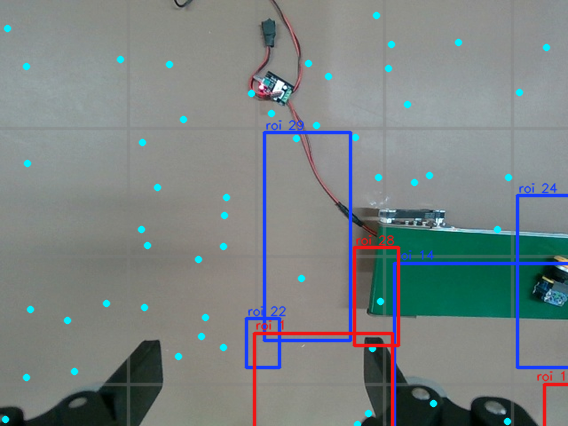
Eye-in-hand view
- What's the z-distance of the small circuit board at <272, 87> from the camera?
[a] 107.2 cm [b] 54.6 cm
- [b]
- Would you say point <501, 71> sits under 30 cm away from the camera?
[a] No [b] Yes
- [a]
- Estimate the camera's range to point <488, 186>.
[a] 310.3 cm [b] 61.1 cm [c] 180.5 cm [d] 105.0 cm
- [b]
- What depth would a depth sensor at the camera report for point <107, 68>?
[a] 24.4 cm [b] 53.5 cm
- [b]
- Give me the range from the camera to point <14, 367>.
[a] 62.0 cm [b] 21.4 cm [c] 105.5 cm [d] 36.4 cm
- [a]
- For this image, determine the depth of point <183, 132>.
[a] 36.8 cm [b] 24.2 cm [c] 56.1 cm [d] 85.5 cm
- [c]
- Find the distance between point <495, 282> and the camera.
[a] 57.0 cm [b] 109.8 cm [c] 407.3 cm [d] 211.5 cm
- [a]
